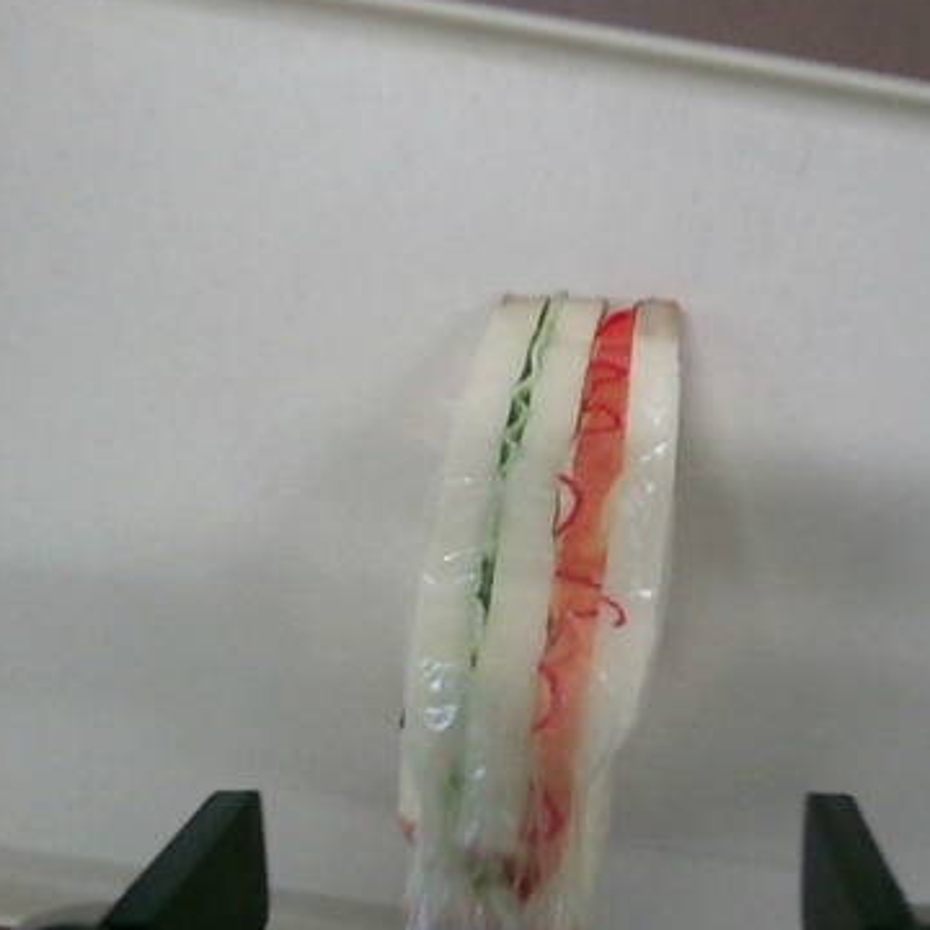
* **in-plane offset from the tool axis to the tray at column 94, row 378 (centimeters; count right and down as positive):** (-12, -7)
* **the tray at column 94, row 378 depth (from camera) (centimeters):** 26
